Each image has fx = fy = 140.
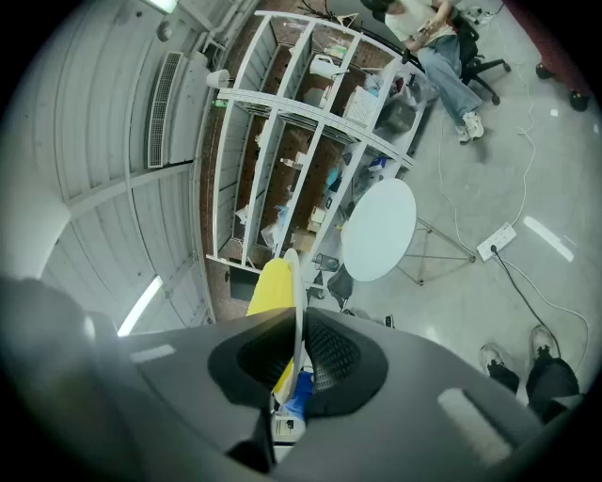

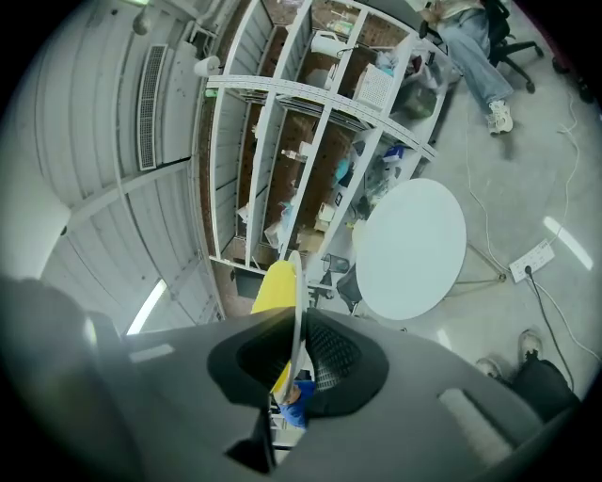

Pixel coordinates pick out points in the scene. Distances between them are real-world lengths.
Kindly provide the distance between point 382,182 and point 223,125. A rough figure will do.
1.6 meters or so.
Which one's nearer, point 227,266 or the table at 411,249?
Should be the table at 411,249.
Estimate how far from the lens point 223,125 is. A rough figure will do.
It's roughly 0.9 meters from the lens.
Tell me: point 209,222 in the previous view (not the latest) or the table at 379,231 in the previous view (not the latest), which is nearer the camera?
The table at 379,231 in the previous view (not the latest) is closer.
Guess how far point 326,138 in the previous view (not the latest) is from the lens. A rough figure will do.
Maybe 1.5 meters.
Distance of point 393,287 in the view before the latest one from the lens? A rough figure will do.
That's 1.0 meters.
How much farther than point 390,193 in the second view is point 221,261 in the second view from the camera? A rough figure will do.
Around 1.3 meters, I think.
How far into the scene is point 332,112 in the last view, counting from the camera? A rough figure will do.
The camera is 1.1 meters from point 332,112 in the last view.
